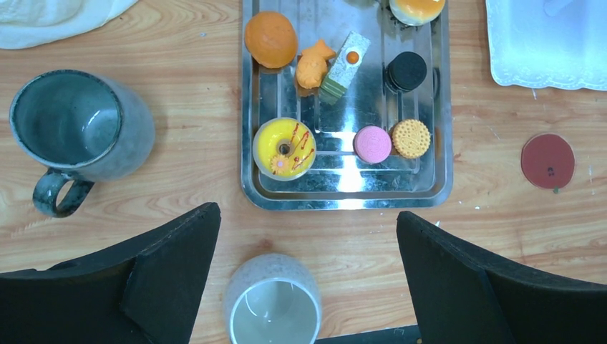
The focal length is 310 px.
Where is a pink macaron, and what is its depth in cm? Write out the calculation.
Pixel: (371, 139)
Opposite edges: (359, 131), (386, 158)
Apparent size = sqrt((386 - 359)^2 + (158 - 131)^2) = 38 px
Real size: about 4.6 cm
Distance = focal length * real size / apparent size = 310 * 4.6 / 38 = 37.5 cm
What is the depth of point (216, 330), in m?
0.337
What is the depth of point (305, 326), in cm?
28.9
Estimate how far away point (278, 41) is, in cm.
33.4
